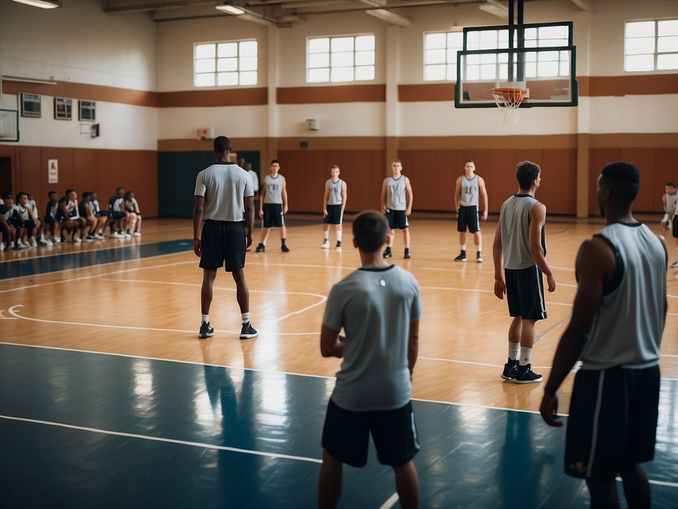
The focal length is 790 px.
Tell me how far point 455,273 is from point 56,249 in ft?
28.7

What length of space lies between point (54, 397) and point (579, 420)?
4.09 meters

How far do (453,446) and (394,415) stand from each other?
1603 millimetres

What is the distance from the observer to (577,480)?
4143 mm

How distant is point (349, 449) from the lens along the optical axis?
320 centimetres

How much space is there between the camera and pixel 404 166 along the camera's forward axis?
25337mm

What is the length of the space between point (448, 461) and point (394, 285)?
5.41 feet

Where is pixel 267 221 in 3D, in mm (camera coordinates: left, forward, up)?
(1467, 16096, 684)

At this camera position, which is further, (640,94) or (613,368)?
(640,94)

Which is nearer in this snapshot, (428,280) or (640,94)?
(428,280)

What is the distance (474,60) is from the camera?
15558 mm

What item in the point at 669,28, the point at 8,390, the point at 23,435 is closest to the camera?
the point at 23,435

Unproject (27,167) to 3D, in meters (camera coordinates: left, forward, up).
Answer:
(8.55, 21.74, 2.39)

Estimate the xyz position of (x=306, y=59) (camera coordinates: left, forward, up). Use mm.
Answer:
(1055, 25886, 6397)

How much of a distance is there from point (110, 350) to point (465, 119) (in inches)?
749

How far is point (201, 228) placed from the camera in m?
7.83

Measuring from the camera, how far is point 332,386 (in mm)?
6006

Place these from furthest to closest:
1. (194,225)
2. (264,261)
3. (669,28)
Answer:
(669,28) > (264,261) > (194,225)

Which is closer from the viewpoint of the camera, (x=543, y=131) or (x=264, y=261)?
(x=264, y=261)

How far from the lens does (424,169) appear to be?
25.4 meters

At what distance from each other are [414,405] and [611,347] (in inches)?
104

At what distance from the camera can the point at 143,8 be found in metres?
23.2

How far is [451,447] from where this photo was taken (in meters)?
4.65
